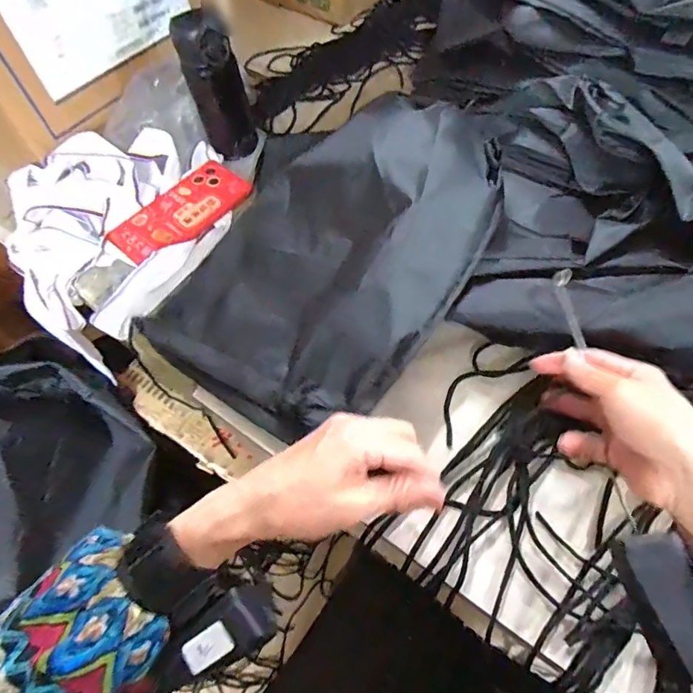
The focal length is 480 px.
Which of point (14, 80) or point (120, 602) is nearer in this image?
point (120, 602)

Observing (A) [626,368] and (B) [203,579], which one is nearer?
(B) [203,579]

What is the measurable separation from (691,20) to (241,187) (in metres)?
0.495

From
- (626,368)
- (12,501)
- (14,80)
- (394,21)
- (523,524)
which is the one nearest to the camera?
(626,368)

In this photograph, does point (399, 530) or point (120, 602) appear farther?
point (399, 530)

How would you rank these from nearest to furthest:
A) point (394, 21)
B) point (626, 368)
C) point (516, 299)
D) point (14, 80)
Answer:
1. point (626, 368)
2. point (516, 299)
3. point (14, 80)
4. point (394, 21)

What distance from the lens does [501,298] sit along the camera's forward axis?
42.3 centimetres

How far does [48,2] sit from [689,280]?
2.081 ft

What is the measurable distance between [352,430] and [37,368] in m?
0.614

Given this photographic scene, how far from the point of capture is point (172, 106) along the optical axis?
1.951 ft

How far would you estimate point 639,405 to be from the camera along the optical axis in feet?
0.937

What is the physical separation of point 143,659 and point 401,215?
0.357 metres

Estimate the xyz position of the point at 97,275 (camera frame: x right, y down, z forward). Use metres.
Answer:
(-0.274, -0.081, 0.544)

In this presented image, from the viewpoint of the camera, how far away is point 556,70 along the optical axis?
527mm

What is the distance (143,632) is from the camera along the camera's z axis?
10.90 inches

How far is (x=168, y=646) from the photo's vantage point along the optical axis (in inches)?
11.43

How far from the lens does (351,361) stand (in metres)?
0.383

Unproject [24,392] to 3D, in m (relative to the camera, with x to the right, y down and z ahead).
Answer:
(-0.458, 0.063, 0.716)

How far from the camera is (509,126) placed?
54.8 centimetres

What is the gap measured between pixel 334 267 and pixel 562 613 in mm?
320

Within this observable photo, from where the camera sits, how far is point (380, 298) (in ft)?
1.297

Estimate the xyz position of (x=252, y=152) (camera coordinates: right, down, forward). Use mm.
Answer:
(-120, -251, 610)

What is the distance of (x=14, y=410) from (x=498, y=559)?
681 millimetres
